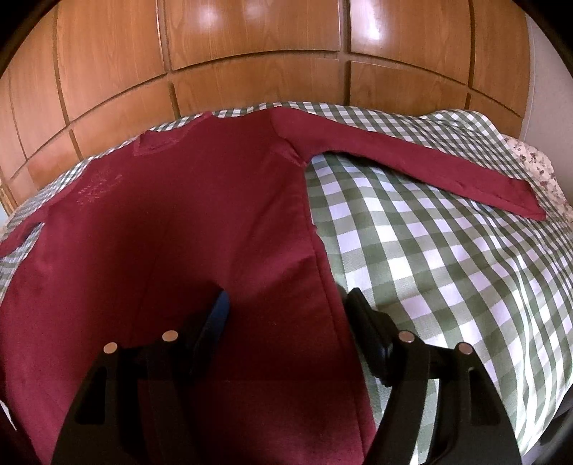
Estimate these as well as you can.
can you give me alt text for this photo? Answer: a dark red long-sleeved top laid out on a checked bed, seen from behind black gripper fingers.
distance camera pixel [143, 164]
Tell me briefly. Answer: The z-distance from the camera to pixel [143, 164] is 24.3 cm.
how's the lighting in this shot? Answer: fairly bright, with some glare on the headboard
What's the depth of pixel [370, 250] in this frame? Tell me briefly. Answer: The z-distance from the camera to pixel [370, 250] is 13.9 cm.
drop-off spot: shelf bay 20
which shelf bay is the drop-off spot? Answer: the drop-off spot is shelf bay 20.
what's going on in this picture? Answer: a dark red long-sleeved garment is spread out on a green and white checked sheet in front of a brown panelled headboard, with black gripper fingers in the foreground.
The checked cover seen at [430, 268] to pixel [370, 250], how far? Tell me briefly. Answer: Taking depth into account, the checked cover seen at [430, 268] and pixel [370, 250] are 4.6 cm apart.
